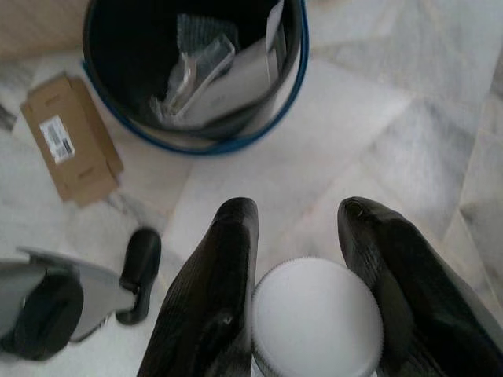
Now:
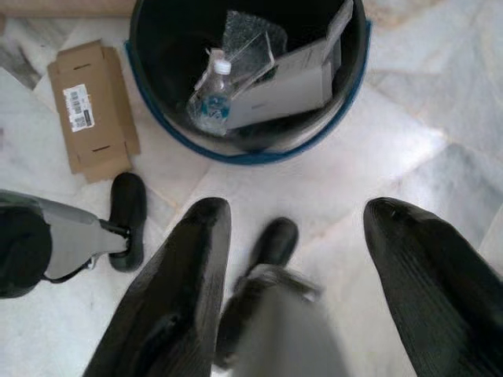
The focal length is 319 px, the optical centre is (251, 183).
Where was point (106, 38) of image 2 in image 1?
[70, 69]
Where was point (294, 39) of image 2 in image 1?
[242, 31]
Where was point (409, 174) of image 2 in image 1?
[382, 136]
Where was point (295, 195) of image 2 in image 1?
[278, 178]
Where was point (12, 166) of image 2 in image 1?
[5, 208]
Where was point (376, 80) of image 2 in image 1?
[332, 54]
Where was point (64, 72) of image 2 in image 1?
[36, 108]
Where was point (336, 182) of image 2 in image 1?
[314, 157]
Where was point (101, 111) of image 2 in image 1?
[79, 138]
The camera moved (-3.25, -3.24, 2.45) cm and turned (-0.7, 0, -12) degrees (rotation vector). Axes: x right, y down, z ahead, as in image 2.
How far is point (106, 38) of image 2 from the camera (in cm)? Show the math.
Same point in image 1: (70, 69)
Lens distortion: small
Without the rotation = (70, 69) rotated by (0.7, 0, 12) degrees = (97, 29)
Disparity in x = 97 - 106 = -9 px, too small to triangulate
Depth ≈ 69.2 cm
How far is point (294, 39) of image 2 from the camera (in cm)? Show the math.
Same point in image 1: (242, 31)
Lens distortion: small
Without the rotation = (242, 31) rotated by (0.7, 0, 12) degrees = (274, 28)
Disparity in x = 274 - 294 = -20 px
Pixels from centre = 274 - 251 = 23 px
Depth = (focal length × move right - pixels from centre × move ahead) / disparity = (319 × (-3.25) - 23 × 2.45) / (-20) = (-1036.75 - 56.35) / (-20) = -1093.1 / (-20) = 54.7 cm
